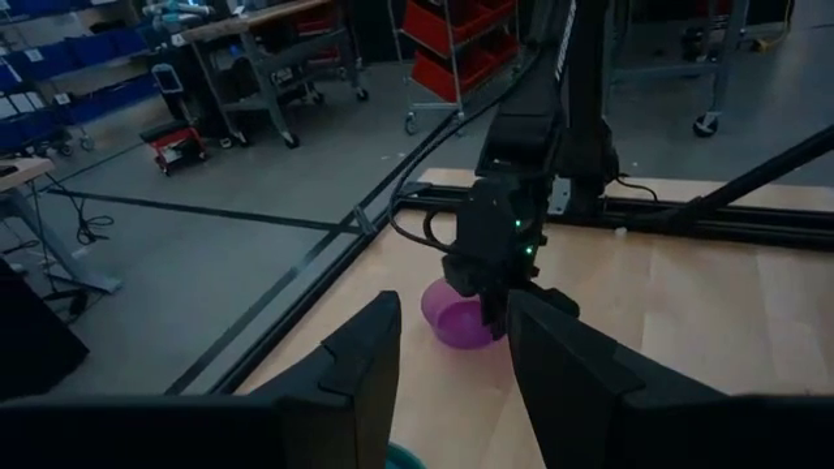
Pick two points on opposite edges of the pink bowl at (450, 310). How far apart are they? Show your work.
Real size ≈ 10.0 cm
Edge pixels: (441, 278), (466, 348)
Size in pixels = √((466 − 441)² + (348 − 278)²) = 74 px
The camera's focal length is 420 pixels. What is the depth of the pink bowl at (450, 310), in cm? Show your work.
Depth = focal length × real size ÷ size in pixels = 420 × 10.0 ÷ 74 = 56.8 cm
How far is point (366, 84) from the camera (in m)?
4.917
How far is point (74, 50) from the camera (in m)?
4.638
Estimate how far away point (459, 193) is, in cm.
87.2
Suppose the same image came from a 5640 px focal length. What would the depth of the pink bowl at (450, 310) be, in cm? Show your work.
Depth = focal length × real size ÷ size in pixels = 5640 × 10.0 ÷ 74 = 762.2 cm
